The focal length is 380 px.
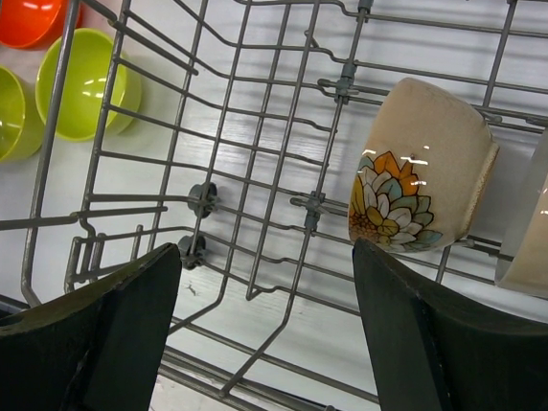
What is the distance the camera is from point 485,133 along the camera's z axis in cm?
20.9

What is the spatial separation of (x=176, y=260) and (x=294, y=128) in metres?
0.23

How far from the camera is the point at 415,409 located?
0.272ft

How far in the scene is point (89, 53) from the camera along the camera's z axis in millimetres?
389

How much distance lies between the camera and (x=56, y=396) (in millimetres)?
69

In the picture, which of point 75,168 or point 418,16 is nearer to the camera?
point 418,16

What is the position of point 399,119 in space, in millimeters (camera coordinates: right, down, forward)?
(68, -47, 205)

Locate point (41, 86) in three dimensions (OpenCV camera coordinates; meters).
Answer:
(-0.238, -0.122, 0.385)

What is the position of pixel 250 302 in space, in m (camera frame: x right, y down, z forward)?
(-0.023, 0.093, 0.368)

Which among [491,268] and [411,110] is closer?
[411,110]

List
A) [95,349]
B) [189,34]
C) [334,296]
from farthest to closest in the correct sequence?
[189,34] > [334,296] > [95,349]

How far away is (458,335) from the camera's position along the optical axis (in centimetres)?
6.4

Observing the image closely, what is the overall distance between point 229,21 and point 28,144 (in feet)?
0.87

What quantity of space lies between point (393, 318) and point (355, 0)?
1.054 ft

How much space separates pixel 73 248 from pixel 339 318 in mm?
224

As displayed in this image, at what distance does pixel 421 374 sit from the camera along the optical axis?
0.08 metres

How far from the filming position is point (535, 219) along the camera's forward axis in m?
0.18

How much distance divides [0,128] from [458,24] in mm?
512

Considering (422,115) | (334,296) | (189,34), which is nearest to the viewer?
(422,115)

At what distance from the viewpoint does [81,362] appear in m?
0.08

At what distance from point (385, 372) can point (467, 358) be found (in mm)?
52

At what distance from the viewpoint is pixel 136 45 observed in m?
0.41

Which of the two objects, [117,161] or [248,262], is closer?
[248,262]
